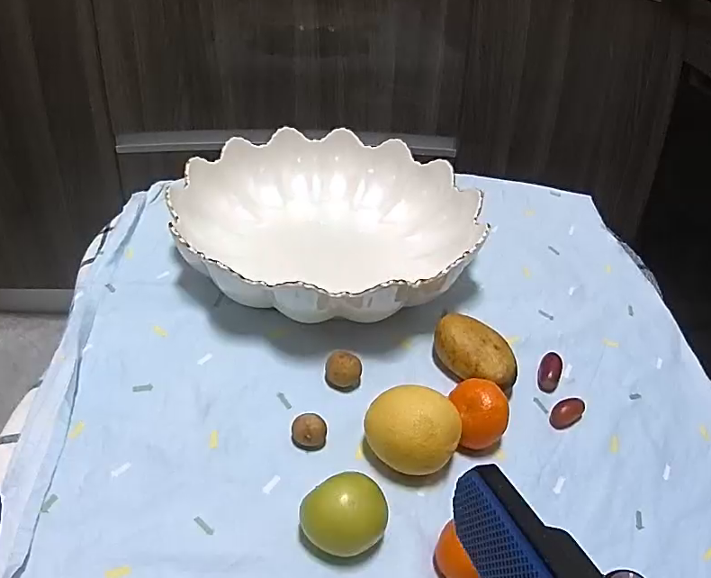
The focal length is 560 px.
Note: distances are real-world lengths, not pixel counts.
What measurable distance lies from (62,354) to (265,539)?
21.8cm

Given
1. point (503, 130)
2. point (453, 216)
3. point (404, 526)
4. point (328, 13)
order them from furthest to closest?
point (503, 130) → point (328, 13) → point (453, 216) → point (404, 526)

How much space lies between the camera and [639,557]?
293 millimetres

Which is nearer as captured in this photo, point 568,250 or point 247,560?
point 247,560

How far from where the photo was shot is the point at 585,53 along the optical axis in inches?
32.26

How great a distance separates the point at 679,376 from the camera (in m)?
0.420

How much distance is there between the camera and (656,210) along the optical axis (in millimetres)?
930

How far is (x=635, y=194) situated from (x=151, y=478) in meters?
0.991

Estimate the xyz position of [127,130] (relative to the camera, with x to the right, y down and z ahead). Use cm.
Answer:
(-37.0, -27.0, 84.2)

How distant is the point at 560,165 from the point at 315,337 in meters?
0.711

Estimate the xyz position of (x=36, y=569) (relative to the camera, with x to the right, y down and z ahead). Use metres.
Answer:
(-0.172, 0.160, 0.244)

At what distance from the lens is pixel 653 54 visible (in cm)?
81.8

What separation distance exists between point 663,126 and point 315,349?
0.828m

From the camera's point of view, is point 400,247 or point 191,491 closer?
point 191,491

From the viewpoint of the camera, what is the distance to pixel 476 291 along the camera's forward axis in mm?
497

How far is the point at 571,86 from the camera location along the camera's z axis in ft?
2.810

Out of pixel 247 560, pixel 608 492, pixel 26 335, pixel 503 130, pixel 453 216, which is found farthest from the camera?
pixel 26 335

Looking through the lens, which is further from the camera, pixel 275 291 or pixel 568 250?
pixel 568 250

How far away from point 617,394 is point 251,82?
2.250ft

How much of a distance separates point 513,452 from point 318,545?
0.156 meters

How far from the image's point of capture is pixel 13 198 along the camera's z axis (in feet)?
2.910

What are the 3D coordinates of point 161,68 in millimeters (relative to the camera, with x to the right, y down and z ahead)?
(-290, -353, 786)

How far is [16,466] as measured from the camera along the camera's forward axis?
29.5 cm
